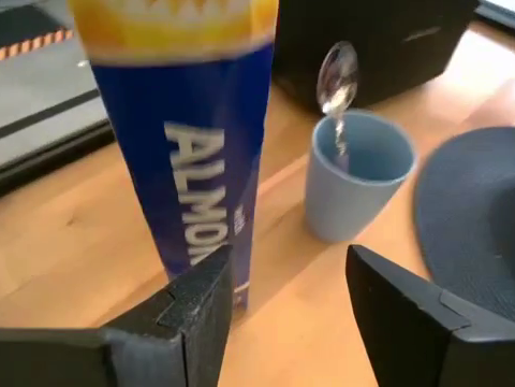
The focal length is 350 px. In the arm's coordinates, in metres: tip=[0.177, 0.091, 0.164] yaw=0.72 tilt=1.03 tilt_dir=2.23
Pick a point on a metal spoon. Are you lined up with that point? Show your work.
Metal spoon: at (337, 91)
Where the gripper would land, going straight down: (249, 377)
Error right in the image ≈ 0.053 m
Error up in the image ≈ 0.168 m
Image right, in the arm's axes = (cos(yaw), sin(yaw)) = (cos(0.72), sin(0.72)) = (0.752, 0.659)
Image up, in the arm's axes = (-sin(yaw), cos(yaw)) = (-0.659, 0.752)
Move = error right * image right + error up * image up = 0.053 * (0.752, 0.659) + 0.168 * (-0.659, 0.752) = (-0.071, 0.161) m
New position = tip + move = (0.177, 0.091) + (-0.071, 0.161) = (0.106, 0.252) m
Distance to move = sqrt((-0.071)^2 + 0.161^2) = 0.176 m
Lined up (within 0.02 m)? 0.176 >= 0.02, so no
